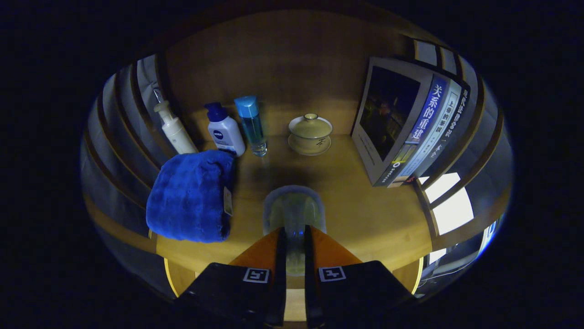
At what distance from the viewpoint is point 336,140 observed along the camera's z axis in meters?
0.338

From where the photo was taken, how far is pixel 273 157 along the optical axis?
0.984ft

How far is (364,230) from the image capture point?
7.77 inches

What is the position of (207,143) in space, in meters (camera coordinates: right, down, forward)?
(-0.236, -0.083, 0.337)

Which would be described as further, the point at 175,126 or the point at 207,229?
the point at 175,126

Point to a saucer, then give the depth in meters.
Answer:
(314, 152), 0.290 meters

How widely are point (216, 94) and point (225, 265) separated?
0.320m

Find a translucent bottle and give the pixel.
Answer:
[294, 208]

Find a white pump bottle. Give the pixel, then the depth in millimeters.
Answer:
(175, 130), 209 millimeters

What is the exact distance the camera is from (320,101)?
277mm

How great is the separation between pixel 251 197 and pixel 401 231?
0.877 feet

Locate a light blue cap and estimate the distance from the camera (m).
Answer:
(247, 108), 0.198 m

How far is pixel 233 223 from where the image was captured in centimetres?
20.6

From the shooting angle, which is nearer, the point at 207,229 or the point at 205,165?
the point at 207,229

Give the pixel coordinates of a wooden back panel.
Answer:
(292,59)

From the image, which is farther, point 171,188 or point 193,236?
point 171,188

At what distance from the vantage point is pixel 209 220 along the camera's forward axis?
155 millimetres

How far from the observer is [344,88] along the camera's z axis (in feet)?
0.815

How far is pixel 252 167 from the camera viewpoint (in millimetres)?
282

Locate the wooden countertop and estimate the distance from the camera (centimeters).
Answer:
(365, 214), 21.5 centimeters

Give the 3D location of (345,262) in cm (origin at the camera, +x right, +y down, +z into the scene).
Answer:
(2.9, 6.5, 7.1)

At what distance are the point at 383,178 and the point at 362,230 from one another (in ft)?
0.353

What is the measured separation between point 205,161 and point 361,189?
0.264 m
